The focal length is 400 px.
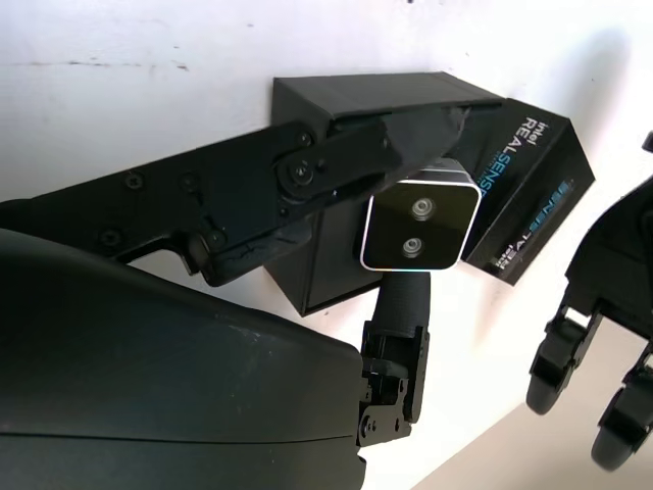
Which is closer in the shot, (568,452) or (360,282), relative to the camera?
(360,282)

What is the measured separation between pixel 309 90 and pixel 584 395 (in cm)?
112.2

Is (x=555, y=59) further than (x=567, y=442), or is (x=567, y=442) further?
(x=567, y=442)

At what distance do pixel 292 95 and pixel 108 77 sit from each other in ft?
0.18

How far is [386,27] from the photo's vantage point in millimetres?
162

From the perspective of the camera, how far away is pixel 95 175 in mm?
132

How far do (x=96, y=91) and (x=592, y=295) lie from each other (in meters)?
0.29

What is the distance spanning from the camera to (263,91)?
0.15 m

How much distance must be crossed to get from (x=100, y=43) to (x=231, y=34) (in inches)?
1.55

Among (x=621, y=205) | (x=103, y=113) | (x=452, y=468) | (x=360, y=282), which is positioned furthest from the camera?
(x=452, y=468)

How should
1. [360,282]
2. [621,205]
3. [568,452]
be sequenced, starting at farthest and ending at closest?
[568,452]
[621,205]
[360,282]

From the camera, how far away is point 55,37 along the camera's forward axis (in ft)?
0.36

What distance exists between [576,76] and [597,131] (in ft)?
0.27

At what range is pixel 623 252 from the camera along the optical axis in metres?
0.24

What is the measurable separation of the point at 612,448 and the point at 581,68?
250 mm

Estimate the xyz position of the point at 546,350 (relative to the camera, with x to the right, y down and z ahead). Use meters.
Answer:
(0.157, 0.078, 0.296)

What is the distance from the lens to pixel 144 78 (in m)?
0.12

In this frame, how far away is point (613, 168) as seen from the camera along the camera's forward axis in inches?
14.95

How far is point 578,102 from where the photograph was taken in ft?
0.90

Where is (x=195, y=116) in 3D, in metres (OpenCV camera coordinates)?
(-0.049, -0.045, 0.140)

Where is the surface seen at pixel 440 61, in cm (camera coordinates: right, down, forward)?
(4.9, -8.6, 18.7)

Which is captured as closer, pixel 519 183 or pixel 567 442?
pixel 519 183

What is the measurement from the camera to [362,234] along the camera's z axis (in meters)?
0.15
